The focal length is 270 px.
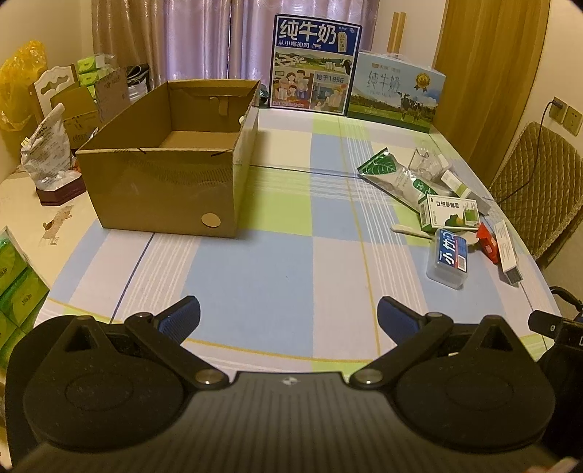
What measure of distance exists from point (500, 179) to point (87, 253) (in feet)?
4.27

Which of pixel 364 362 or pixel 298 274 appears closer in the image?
pixel 364 362

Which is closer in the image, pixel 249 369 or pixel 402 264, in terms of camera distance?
pixel 249 369

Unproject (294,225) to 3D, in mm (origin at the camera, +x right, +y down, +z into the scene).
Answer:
(7, -9, 383)

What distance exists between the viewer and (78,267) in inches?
10.97

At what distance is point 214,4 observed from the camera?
110.8cm

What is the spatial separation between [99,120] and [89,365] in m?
1.25

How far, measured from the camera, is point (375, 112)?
2.305 ft

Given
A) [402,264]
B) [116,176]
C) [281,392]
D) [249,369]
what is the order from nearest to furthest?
[281,392]
[249,369]
[116,176]
[402,264]

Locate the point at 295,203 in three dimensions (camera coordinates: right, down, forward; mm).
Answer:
(9, -43, 418)

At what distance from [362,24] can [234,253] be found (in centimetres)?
157.0

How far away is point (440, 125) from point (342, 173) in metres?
0.64

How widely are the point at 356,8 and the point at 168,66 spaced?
118.9 cm

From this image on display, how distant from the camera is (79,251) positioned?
0.30 metres

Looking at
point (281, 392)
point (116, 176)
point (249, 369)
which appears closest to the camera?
point (281, 392)

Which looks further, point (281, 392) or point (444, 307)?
point (444, 307)

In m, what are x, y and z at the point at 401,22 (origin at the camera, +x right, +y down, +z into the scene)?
(0.489, -0.914, 0.846)

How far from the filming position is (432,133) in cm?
74.0

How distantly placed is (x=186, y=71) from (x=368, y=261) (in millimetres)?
1688

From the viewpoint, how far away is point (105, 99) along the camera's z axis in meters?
0.90

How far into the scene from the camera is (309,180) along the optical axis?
1.544ft

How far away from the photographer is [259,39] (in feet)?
4.24

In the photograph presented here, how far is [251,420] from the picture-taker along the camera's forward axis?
45 mm
